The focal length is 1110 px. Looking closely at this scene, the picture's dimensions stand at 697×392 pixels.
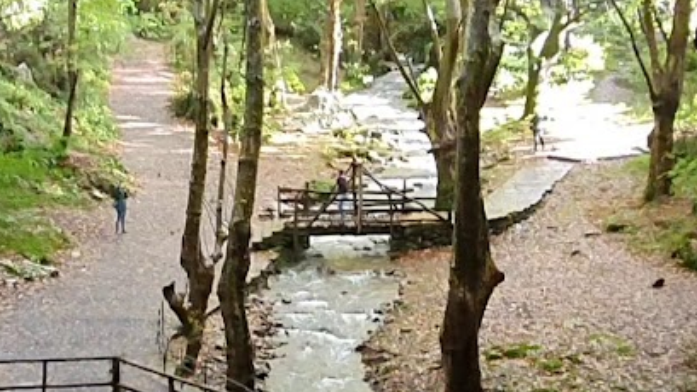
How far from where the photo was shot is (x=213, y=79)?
1523 inches

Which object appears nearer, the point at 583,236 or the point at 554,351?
the point at 554,351

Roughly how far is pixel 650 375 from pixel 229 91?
22147mm

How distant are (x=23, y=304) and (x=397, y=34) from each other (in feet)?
105

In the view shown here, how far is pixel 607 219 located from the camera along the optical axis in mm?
27806

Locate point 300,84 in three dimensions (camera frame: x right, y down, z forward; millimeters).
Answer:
(-1827, -4210, 41755)

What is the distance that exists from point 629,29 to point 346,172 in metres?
8.53

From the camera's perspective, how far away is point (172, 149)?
1354 inches

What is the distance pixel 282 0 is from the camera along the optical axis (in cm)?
4930

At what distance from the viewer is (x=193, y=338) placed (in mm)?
17487

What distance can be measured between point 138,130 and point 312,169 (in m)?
6.60

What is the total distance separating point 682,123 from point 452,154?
981cm

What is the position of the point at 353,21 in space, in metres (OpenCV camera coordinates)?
(0.18, -7.28, 46.23)

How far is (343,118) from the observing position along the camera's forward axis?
127 feet

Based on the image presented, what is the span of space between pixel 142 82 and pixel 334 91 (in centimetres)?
931

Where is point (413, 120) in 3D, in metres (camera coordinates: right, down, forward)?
(2.44, -2.91, 42.77)

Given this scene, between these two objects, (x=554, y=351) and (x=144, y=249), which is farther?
(x=144, y=249)

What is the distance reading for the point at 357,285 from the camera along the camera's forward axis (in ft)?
79.5

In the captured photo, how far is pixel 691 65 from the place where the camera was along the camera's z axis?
30.8m

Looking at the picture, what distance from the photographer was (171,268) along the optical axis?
76.5 feet
